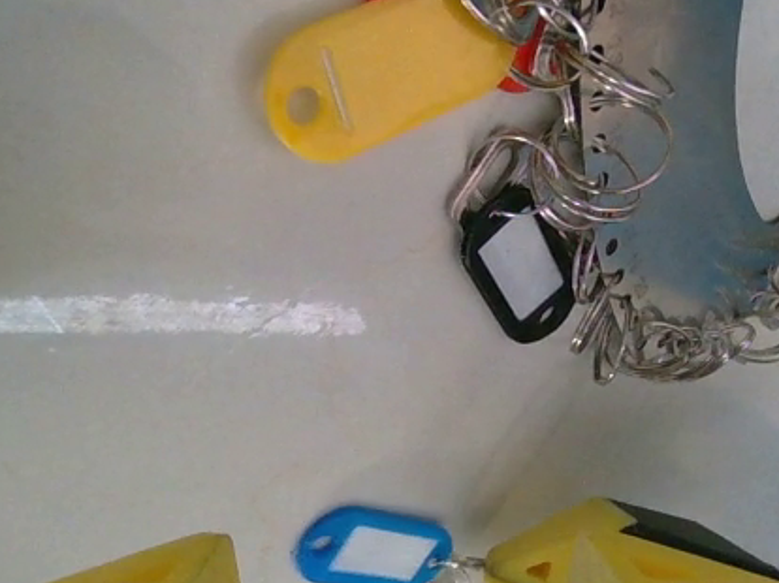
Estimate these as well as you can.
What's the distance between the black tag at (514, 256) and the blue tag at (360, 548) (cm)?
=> 8.3 cm.
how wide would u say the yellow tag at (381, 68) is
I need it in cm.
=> 2.2 cm.
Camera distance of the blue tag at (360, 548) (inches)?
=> 7.2 in.
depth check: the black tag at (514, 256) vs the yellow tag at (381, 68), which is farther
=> The black tag.
